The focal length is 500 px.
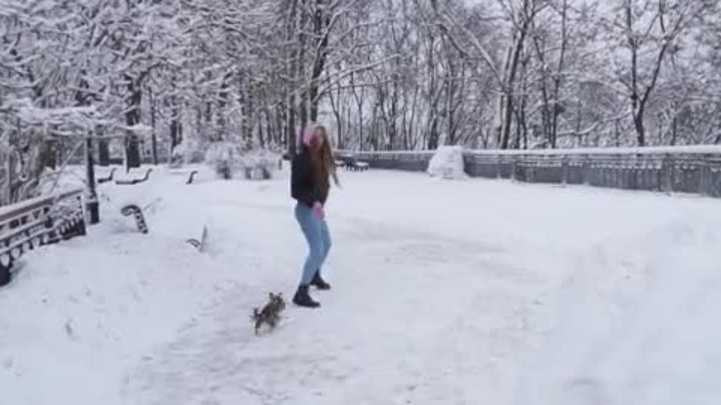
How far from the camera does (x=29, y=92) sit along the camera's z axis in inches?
243

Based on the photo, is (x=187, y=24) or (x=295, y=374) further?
(x=187, y=24)

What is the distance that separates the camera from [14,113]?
16.1 feet

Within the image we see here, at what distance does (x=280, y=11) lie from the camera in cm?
2611

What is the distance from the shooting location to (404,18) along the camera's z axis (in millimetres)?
32908

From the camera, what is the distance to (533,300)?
5380 mm

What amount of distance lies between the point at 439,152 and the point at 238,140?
878 centimetres

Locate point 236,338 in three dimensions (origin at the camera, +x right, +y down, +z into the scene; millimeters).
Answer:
(-1139, 1249, 4663)

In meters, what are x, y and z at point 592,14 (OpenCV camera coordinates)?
(10.67, -8.67, 22.56)

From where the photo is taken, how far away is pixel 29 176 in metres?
7.07

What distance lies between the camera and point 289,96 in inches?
1014

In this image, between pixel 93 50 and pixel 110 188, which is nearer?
pixel 93 50

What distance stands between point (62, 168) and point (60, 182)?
2245 millimetres

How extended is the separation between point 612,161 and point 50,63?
1296 cm

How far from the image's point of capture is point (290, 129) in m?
27.1

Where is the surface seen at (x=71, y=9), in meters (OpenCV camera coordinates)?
(-3.97, -2.65, 6.87)

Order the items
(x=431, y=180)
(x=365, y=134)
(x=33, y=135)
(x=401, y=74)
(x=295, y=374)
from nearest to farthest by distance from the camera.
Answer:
(x=295, y=374)
(x=33, y=135)
(x=431, y=180)
(x=401, y=74)
(x=365, y=134)

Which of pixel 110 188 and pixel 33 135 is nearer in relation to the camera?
pixel 33 135

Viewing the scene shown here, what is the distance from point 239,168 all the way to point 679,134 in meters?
26.7

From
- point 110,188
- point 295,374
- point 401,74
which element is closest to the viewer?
point 295,374

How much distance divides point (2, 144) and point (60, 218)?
49.6 inches

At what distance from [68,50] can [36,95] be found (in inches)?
31.2

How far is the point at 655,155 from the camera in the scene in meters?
12.2
